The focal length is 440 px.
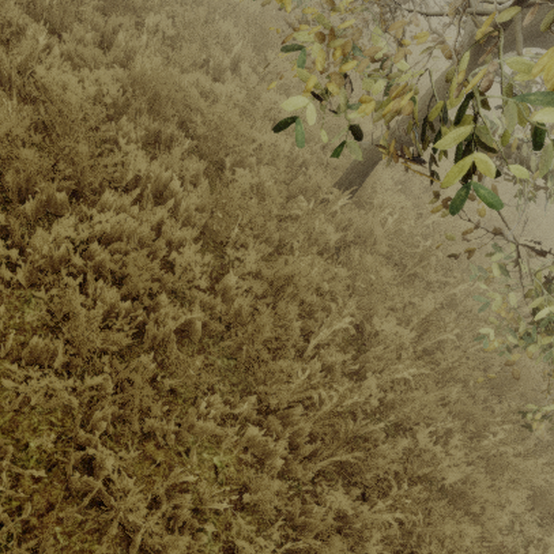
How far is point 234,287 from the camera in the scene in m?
4.39

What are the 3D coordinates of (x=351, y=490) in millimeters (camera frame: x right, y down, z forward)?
(689, 1973, 3819)

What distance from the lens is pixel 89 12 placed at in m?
5.78

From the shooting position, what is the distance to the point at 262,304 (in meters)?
4.40

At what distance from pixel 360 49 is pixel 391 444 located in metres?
3.56

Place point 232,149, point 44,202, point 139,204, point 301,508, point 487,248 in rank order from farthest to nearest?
point 487,248 → point 232,149 → point 139,204 → point 44,202 → point 301,508

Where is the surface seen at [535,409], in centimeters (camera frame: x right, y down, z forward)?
(271, 140, 452)

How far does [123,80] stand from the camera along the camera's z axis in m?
5.50

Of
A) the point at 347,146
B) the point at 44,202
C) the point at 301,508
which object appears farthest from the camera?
the point at 44,202

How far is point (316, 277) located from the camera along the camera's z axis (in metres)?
4.52

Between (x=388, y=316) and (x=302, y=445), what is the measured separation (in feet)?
7.10

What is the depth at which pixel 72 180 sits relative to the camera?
4287mm

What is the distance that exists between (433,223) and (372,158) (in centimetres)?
199

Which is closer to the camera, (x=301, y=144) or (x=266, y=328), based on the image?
(x=301, y=144)

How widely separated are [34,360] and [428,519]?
143 inches

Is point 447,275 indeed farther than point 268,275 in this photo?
Yes

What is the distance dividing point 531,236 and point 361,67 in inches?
324

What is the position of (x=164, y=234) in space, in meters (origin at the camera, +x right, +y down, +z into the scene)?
(-1.10, -0.39, 4.28)

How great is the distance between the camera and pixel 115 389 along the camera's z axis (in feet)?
10.9

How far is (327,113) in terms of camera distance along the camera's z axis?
736 cm

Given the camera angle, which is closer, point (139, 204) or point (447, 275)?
point (139, 204)

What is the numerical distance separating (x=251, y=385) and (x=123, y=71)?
4.03 metres

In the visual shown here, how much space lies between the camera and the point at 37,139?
13.5 ft
